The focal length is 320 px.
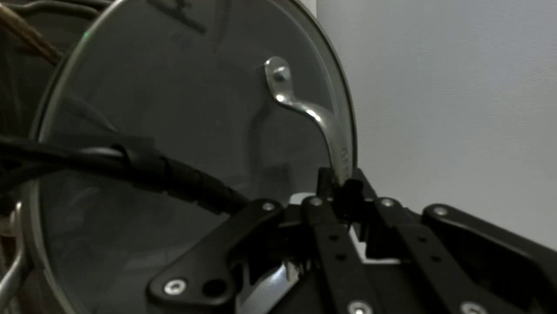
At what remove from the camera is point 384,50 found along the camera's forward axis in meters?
0.347

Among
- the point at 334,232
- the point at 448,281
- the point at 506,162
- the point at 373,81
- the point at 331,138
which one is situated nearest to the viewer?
the point at 448,281

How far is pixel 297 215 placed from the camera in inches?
5.14

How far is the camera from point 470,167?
32.6cm

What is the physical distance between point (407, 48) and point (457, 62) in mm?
50

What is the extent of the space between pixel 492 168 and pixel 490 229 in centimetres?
24.1

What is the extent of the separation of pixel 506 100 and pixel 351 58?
0.159m

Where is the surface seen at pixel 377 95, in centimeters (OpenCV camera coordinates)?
(11.1, -7.2, 36.4)

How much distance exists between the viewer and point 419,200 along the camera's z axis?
36.4 centimetres

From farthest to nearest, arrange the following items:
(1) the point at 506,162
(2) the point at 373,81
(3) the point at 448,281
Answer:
(2) the point at 373,81, (1) the point at 506,162, (3) the point at 448,281

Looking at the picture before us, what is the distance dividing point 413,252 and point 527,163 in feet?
0.918

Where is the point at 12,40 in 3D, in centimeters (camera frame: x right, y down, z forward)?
(-13.5, -5.9, 16.1)

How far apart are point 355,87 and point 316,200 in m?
0.272

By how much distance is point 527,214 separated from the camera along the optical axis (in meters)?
0.306

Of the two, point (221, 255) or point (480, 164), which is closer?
point (221, 255)

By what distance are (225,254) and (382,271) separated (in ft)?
0.155

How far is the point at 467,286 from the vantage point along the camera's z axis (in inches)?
3.10

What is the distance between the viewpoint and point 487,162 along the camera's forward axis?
0.316 meters

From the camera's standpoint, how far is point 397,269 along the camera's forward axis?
95 millimetres

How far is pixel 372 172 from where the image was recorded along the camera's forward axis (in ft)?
1.281

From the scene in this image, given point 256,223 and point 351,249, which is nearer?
point 351,249

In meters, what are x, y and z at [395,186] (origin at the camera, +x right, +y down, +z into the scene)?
(0.136, 0.033, 0.377)

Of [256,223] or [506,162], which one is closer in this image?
[256,223]
